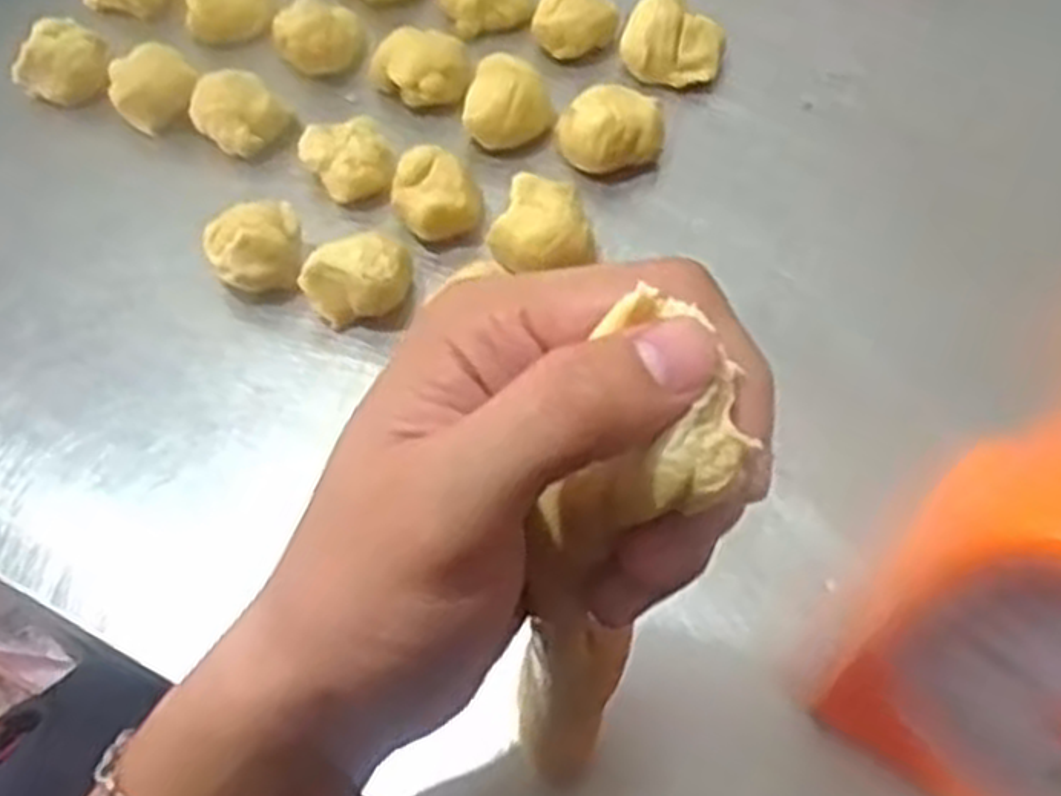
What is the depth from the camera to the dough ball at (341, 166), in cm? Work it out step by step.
Edges: (297, 156), (397, 156)
Real span across the line of sight ~ 4.3 cm
Span in pixels = 397 - 297 = 100 px
Focal length ~ 1160 px
Depth = focal length * real span / span in pixels = 1160 * 4.3 / 100 = 49.9 cm
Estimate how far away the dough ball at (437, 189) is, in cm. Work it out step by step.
Edges: (434, 145), (434, 245)
Real span across the line of sight ~ 4.1 cm
Span in pixels = 245 - 145 = 100 px
Depth = focal length * real span / span in pixels = 1160 * 4.1 / 100 = 47.6 cm
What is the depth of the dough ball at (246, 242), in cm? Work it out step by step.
Edges: (201, 247), (303, 247)
Real span across the line of sight ~ 4.1 cm
Span in pixels = 303 - 201 = 102 px
Depth = focal length * real span / span in pixels = 1160 * 4.1 / 102 = 46.6 cm
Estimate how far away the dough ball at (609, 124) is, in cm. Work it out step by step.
Edges: (554, 131), (665, 131)
Real span across the line of sight ~ 4.7 cm
Span in pixels = 665 - 554 = 111 px
Depth = focal length * real span / span in pixels = 1160 * 4.7 / 111 = 49.1 cm
